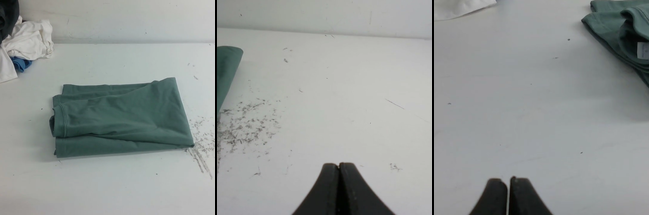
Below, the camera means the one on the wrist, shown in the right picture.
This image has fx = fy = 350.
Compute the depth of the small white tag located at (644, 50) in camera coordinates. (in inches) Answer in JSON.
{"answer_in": 15.0}
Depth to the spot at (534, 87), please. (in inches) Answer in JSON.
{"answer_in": 15.4}
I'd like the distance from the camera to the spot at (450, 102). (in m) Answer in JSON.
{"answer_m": 0.373}
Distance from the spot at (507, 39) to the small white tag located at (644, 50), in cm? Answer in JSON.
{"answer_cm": 18.6}
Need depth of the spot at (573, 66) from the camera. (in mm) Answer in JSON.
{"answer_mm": 422}
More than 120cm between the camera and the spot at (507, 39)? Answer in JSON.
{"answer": false}
